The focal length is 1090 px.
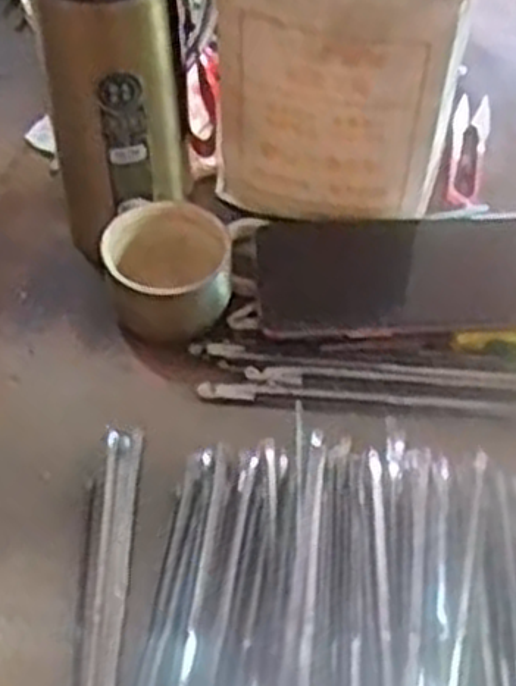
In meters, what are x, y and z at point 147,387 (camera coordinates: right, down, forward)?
(-0.056, 0.023, 0.558)

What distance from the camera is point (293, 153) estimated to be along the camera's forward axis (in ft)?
1.920

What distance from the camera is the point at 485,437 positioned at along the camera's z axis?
0.531m

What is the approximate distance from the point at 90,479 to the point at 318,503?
4.37 inches

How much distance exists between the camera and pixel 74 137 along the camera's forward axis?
543 millimetres

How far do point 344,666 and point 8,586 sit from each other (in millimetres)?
155

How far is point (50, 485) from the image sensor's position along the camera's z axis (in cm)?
51.6

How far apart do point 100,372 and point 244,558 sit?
0.458ft

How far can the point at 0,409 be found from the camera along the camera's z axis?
0.544 metres

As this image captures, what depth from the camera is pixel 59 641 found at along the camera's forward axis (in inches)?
18.36

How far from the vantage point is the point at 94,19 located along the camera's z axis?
495mm

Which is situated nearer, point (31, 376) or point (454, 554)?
point (454, 554)

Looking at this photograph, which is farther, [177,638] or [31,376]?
[31,376]

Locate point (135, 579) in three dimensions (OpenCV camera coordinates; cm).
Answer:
(-5.5, 10.6, 48.0)

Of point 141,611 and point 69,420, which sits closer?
point 141,611

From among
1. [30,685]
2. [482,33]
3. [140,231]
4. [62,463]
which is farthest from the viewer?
[482,33]

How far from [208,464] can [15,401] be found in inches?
4.15

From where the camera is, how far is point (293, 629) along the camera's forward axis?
447 millimetres

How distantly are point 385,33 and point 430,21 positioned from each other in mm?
20

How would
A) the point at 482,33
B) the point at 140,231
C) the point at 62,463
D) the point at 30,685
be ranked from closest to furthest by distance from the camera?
the point at 30,685 → the point at 62,463 → the point at 140,231 → the point at 482,33

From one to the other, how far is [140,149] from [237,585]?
22.1cm

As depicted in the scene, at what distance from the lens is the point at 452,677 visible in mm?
420

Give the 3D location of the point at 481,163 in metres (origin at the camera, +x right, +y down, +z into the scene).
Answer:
(0.134, -0.107, 0.664)
